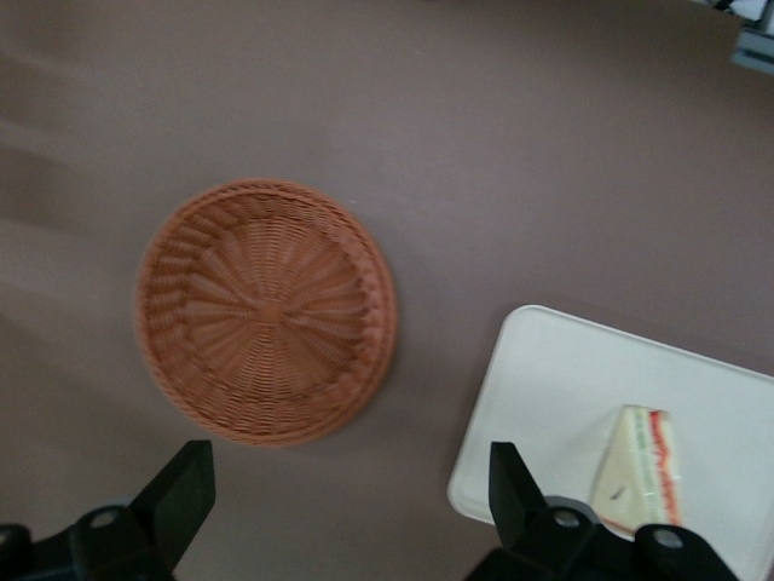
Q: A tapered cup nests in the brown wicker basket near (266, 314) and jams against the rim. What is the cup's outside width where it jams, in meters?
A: about 0.275 m
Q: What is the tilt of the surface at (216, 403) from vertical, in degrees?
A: about 40 deg
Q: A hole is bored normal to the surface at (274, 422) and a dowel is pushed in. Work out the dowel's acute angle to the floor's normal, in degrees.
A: about 48 deg
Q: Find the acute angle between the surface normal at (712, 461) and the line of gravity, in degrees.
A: about 0 deg
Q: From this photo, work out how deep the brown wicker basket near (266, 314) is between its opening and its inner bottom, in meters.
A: about 0.048 m
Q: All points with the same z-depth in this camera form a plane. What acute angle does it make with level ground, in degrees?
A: about 6 deg
